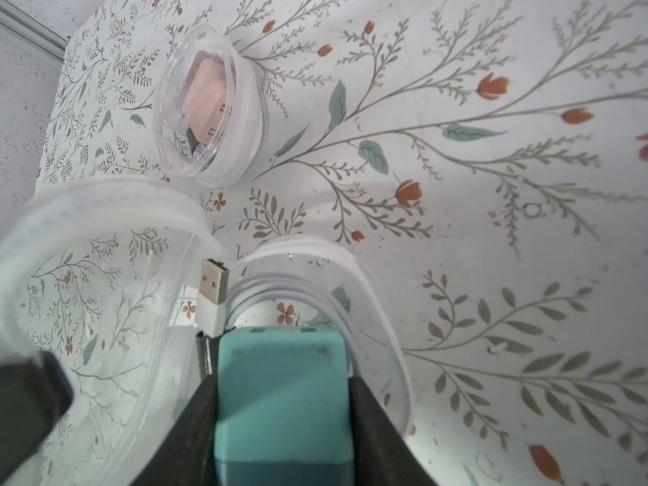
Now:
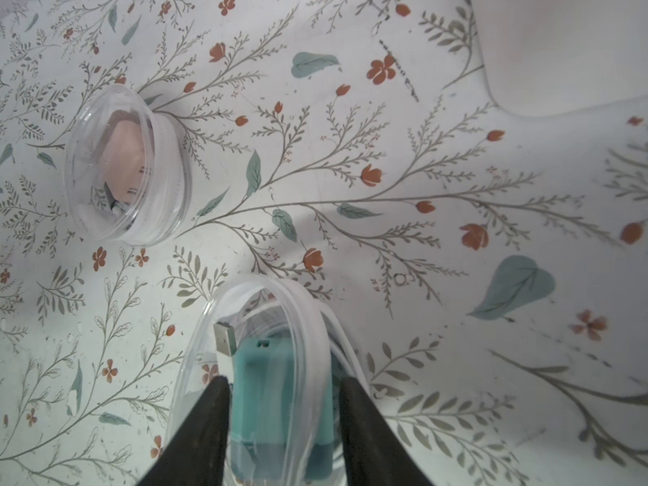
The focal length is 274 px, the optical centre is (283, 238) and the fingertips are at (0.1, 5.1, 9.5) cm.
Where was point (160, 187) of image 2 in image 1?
[238, 129]
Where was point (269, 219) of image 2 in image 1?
[354, 152]
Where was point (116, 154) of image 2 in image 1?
[198, 95]
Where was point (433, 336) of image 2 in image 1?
[584, 281]
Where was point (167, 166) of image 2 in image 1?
[245, 108]
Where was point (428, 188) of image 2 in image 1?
[583, 91]
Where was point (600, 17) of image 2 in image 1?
out of view
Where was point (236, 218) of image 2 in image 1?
[316, 155]
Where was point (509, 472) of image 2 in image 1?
out of view
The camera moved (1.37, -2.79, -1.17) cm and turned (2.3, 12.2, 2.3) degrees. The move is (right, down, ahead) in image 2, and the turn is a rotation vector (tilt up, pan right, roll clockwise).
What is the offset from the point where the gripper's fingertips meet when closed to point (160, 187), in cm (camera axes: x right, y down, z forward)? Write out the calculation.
In image 1: (238, 129)
Lens distortion: small
With the camera's turn undone = (238, 129) rotated by (-2.3, -12.2, -2.3) degrees = (172, 138)
Shift in y = 138 − 187 = -49 px
Pixels from centre = 138 − 238 = -100 px
Depth = (focal length × move down − pixels from centre × move ahead) / shift = (274 × (-2.79) − (-100) × (-1.17)) / (-49) = (-764.46 − 117) / (-49) = -881.46 / (-49) = 18.0 cm
Right of the camera ≈ -8.1 cm
Down from the camera ≈ -3.1 cm
Offset = (right, down, depth) − fingertips = (-8.1, -3.1, 18.0) − (0.1, 5.1, 9.5) = (-8.2, -8.2, 8.5) cm
Between the fingers? no
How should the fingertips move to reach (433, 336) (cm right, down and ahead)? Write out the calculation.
In image 1: (584, 281)
Lens distortion: small, but non-square pixels can throw off triangulation
Depth by eye ≈ 12.7 cm
Right of the camera ≈ 7.0 cm
Down from the camera ≈ 4.2 cm
Offset = (right, down, depth) − fingertips = (7.0, 4.2, 12.7) − (0.1, 5.1, 9.5) = (6.9, -0.9, 3.2) cm
Between the fingers? no
